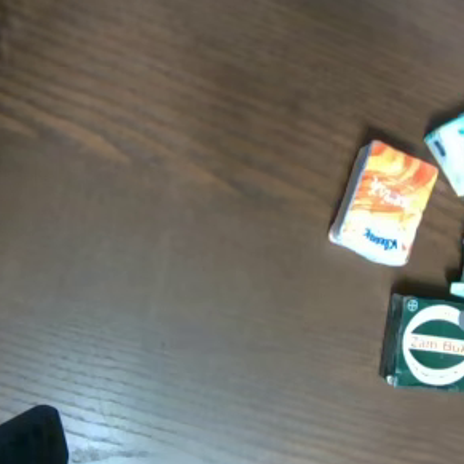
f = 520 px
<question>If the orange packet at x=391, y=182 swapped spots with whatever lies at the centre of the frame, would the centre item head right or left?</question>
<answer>right</answer>
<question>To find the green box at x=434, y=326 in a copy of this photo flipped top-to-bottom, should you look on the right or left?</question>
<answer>right</answer>
